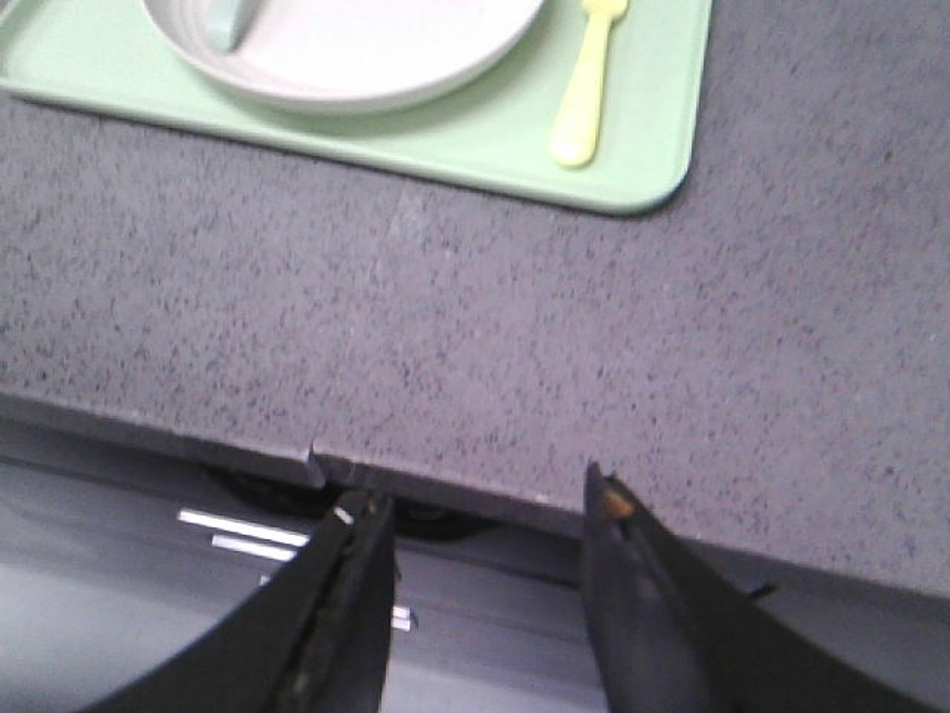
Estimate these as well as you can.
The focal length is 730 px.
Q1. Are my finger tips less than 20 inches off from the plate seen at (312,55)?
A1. Yes.

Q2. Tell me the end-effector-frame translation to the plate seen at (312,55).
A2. 3.6 inches to the left, then 2.9 inches up, then 13.1 inches forward.

